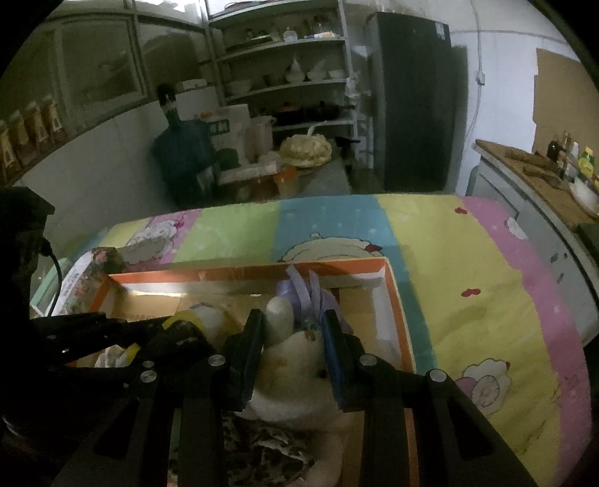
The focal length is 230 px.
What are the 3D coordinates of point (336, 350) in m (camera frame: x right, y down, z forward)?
(0.017, 0.038, 0.087)

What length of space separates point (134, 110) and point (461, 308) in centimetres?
114.4

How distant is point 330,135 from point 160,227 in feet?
5.778

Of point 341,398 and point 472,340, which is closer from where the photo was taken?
point 341,398

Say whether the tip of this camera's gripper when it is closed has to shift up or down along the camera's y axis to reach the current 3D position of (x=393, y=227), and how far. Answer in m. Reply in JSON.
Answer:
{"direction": "up", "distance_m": 0.069}

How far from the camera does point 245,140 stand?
3.824 ft

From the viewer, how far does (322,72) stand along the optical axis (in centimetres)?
130.6

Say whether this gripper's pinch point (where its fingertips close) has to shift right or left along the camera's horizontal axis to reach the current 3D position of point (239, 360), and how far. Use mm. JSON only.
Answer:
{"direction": "left", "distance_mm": 23}

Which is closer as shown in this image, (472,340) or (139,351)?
(139,351)

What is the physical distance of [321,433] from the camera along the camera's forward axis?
4.15 inches

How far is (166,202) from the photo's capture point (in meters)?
0.928

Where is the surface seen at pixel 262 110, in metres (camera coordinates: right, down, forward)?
(-0.273, -1.228, 1.664)

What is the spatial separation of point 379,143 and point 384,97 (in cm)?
44.0

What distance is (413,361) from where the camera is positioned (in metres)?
0.109

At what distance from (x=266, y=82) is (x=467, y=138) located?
1681 mm

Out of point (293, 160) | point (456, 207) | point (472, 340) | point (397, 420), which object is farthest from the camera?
point (293, 160)

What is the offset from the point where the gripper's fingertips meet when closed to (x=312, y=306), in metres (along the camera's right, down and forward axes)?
(0.009, -0.007, 0.003)

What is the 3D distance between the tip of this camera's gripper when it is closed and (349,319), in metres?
0.058

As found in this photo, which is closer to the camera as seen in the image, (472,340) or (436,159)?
(472,340)

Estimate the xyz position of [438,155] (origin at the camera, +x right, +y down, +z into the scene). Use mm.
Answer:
(1168, -819, 1483)

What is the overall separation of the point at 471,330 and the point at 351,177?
6.431ft

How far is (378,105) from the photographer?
4.595 ft

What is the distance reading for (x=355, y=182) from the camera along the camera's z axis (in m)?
1.861

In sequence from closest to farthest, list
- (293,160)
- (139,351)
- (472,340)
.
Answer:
(139,351) < (472,340) < (293,160)

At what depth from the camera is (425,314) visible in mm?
159

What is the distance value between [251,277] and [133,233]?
0.302 m

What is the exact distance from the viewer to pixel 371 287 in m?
0.181
